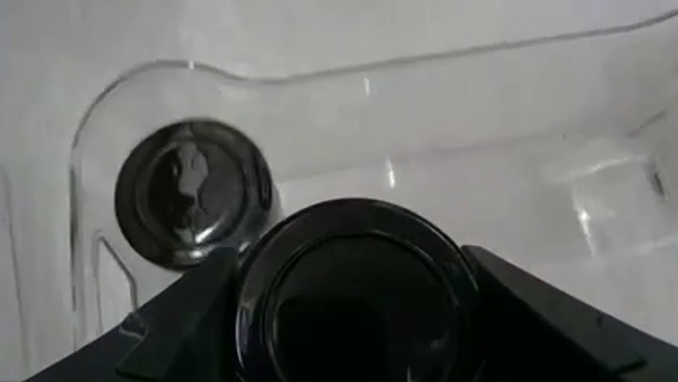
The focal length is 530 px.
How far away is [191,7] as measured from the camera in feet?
0.937

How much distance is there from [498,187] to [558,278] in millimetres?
51

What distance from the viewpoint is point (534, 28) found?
290mm

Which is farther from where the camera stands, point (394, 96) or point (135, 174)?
point (394, 96)

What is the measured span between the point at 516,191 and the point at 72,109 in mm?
229

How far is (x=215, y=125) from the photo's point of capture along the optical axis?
0.509 feet

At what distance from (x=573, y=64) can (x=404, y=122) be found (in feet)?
0.316

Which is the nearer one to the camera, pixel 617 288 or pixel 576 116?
pixel 617 288

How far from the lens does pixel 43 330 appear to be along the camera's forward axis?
24.0 cm

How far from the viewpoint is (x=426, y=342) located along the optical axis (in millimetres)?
91

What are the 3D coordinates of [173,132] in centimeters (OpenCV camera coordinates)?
(-4.9, -1.7, 15.3)

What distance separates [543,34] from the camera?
0.289m

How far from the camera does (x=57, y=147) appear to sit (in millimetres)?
263

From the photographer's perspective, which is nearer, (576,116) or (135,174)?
(135,174)

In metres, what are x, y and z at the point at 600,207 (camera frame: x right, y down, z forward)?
(0.127, 0.008, 0.266)

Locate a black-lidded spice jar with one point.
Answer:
(352, 327)

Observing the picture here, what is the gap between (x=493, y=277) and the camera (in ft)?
0.306

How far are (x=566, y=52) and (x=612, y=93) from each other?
0.031 m
